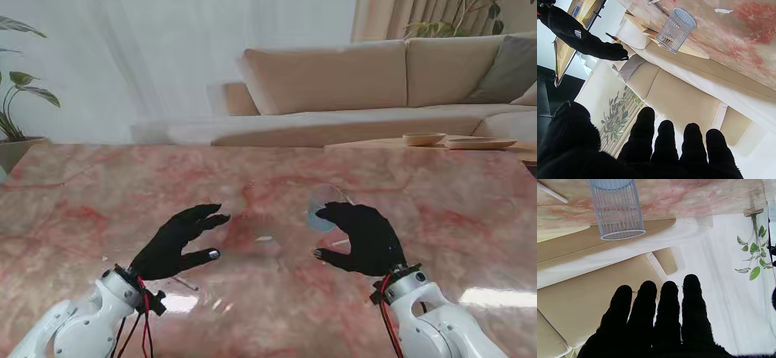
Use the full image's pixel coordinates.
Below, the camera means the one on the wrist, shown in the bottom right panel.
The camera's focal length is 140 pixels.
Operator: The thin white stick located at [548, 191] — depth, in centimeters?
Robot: 25.1 centimeters
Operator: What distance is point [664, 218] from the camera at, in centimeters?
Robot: 59.9 centimeters
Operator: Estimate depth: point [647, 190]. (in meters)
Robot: 0.318 meters
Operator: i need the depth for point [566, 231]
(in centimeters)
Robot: 47.6 centimeters
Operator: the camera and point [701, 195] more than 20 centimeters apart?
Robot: Yes
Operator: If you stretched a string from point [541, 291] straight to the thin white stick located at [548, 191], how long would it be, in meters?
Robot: 0.330 meters
